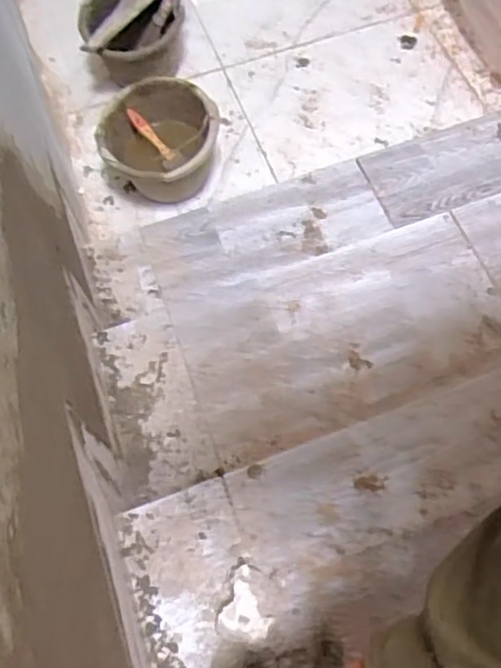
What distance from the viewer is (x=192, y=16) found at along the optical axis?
146.2 cm

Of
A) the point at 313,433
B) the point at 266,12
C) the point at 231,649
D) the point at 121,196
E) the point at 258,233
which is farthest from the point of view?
the point at 266,12

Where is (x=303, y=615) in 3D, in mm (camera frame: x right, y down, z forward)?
(41, 215, 522)

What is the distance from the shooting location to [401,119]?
1.42 m

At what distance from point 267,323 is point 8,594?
0.57 metres

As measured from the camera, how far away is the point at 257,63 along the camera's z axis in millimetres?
1471

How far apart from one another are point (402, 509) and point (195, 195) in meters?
0.93

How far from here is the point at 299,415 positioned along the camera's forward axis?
30.86 inches

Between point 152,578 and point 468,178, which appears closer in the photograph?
point 152,578

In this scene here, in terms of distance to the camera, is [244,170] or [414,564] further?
[244,170]

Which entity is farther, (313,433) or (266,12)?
(266,12)

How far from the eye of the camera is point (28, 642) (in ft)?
0.94

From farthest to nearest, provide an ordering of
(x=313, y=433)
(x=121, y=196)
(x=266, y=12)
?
(x=266, y=12) > (x=121, y=196) > (x=313, y=433)

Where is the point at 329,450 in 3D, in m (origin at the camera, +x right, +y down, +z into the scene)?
(0.068, 0.100, 0.579)

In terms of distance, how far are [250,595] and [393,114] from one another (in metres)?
1.17

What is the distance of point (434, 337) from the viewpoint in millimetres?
816

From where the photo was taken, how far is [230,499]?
0.56m

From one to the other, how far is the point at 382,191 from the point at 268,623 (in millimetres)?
795

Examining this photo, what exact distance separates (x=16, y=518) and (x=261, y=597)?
248mm

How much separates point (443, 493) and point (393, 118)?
3.470ft

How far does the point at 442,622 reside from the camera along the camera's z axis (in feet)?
1.03

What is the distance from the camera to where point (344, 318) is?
83.1cm

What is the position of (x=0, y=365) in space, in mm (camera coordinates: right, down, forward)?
(-147, 18, 394)
